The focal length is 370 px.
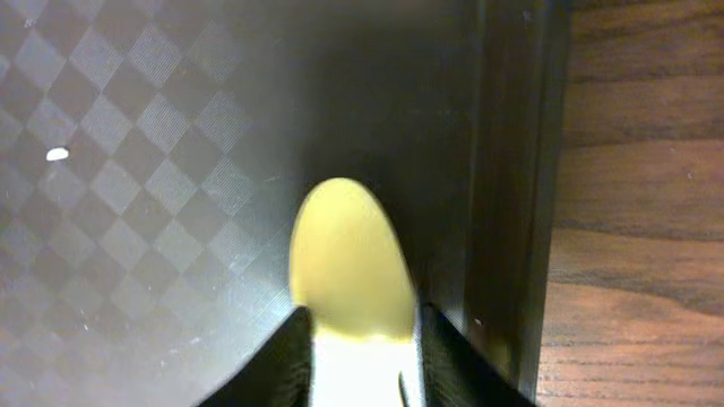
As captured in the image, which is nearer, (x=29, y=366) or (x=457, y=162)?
(x=457, y=162)

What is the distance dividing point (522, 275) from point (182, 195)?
0.10m

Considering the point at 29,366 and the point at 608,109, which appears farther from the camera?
the point at 29,366

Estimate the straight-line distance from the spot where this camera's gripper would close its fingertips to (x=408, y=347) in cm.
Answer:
1.4

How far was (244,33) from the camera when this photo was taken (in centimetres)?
9.3

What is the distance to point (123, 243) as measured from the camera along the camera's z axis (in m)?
0.11

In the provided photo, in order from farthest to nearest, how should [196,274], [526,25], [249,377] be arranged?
[196,274]
[526,25]
[249,377]

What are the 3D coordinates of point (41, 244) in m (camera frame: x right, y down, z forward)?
(-0.100, 0.013, 0.114)

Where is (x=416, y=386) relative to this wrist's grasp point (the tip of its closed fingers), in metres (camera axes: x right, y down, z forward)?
(0.016, 0.017, 0.007)

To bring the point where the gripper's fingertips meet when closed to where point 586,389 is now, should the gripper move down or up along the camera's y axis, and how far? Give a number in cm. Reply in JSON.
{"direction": "down", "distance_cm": 1.8}

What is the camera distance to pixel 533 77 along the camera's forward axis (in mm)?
85

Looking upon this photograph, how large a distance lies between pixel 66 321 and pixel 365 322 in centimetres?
10.2

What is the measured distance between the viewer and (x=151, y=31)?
9.6cm

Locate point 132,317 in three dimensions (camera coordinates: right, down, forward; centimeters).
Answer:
(-7.2, 3.7, 11.6)

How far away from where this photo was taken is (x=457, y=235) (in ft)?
0.32

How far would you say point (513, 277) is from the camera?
3.82 inches

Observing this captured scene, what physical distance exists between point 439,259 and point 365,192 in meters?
0.03

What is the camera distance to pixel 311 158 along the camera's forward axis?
9.8cm

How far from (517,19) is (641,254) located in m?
0.07

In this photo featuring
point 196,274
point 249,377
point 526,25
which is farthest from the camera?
point 196,274

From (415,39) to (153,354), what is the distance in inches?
4.85

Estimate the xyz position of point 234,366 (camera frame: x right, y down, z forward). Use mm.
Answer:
(-39, 52, 115)

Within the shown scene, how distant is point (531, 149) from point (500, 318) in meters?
0.05

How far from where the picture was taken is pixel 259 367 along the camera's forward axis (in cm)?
6.5

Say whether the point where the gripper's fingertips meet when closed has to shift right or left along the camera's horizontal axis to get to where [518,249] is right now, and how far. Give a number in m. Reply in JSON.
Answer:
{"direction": "right", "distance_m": 0.041}

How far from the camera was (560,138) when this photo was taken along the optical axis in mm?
87
